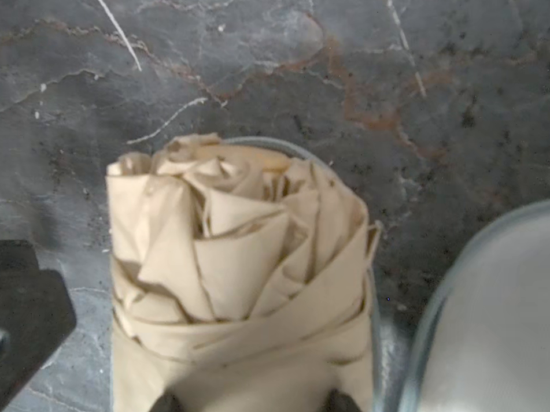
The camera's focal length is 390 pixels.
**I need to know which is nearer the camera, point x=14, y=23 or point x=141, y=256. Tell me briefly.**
point x=141, y=256

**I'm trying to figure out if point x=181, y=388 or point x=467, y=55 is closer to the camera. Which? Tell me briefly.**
Point x=181, y=388 sits closer.

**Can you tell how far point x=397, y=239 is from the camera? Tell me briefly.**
It's about 12.0 centimeters away.

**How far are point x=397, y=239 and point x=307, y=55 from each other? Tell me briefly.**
They're about 5.8 centimeters apart.

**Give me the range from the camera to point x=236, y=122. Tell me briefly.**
It's 12.2 centimeters away.

